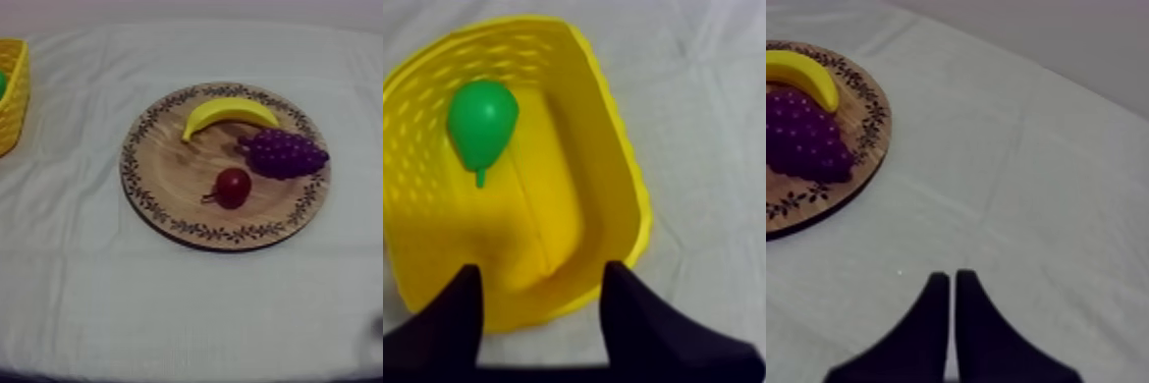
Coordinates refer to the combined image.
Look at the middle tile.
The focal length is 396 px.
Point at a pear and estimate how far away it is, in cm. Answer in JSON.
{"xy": [482, 120], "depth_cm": 35.3}
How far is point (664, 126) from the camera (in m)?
0.376
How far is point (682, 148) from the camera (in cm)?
37.0
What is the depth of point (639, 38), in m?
0.394
